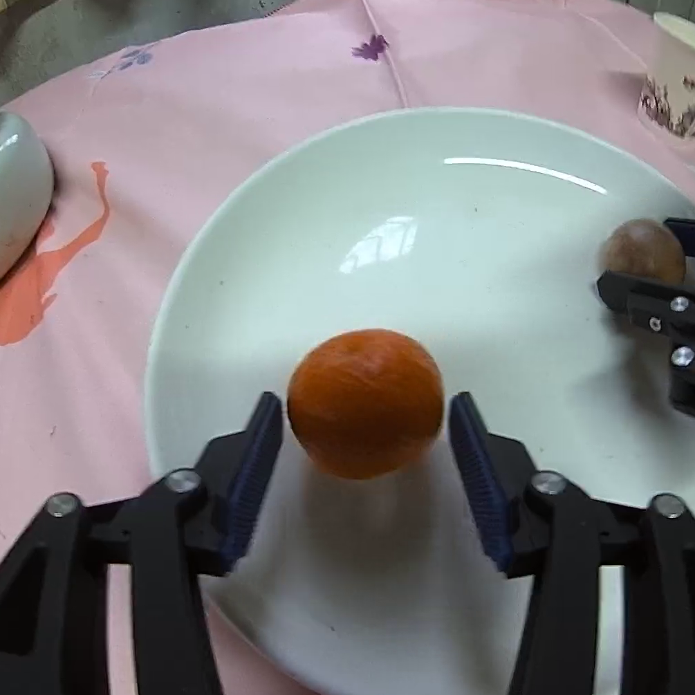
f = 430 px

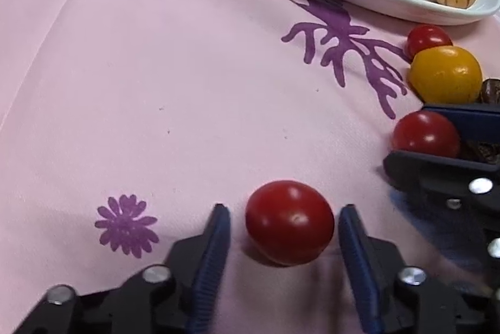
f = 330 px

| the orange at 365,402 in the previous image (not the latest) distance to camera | 94mm |
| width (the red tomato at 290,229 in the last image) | 31mm |
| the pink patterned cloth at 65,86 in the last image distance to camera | 143mm |
